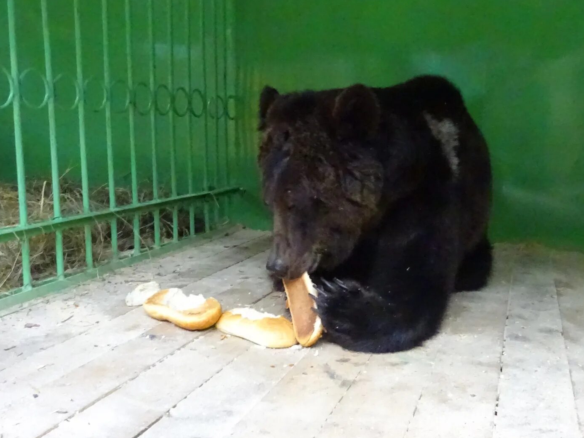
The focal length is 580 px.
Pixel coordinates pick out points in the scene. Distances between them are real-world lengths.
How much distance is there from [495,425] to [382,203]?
3.01ft

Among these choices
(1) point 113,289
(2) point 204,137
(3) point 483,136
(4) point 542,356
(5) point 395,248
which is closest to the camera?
(4) point 542,356

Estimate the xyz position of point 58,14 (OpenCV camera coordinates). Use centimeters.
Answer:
(-146, -129, 377)

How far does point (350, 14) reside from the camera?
3.50 meters

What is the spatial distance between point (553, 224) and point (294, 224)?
6.60 ft

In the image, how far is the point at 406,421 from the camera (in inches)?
53.9

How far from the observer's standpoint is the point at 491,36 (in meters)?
3.24

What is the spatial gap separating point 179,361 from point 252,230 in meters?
2.08

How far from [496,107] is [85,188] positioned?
2264 mm

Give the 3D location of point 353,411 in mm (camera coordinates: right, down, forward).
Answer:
(153, 480, 1428)

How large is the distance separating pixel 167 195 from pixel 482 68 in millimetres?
2001

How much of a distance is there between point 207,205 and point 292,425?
2.40 m

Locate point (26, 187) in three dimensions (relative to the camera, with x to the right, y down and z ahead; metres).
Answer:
(-1.60, -0.19, 3.65)

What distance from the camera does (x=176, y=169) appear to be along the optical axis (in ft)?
11.5

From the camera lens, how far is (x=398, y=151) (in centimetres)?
205

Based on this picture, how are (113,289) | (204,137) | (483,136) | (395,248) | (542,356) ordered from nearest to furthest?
(542,356), (395,248), (113,289), (483,136), (204,137)

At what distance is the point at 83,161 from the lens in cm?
263

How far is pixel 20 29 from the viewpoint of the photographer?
389 cm

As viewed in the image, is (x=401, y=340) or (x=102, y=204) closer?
(x=401, y=340)

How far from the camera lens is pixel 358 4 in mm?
3476

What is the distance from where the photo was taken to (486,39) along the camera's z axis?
3.25 meters
